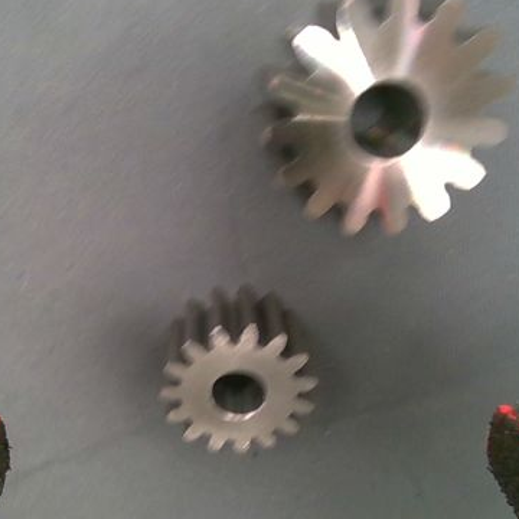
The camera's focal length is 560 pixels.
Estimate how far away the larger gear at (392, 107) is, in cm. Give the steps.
Real span ≈ 5.2 cm
Opposite edges: (286, 184), (496, 34)
Apparent span = √((496 - 286)² + (184 - 34)²) = 258 px
Distance from the camera = focal length × real span / apparent span = 560 × 5.2 / 258 = 11.3 cm
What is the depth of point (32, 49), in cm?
13.8
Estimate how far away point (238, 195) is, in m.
0.154
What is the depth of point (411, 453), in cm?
19.1
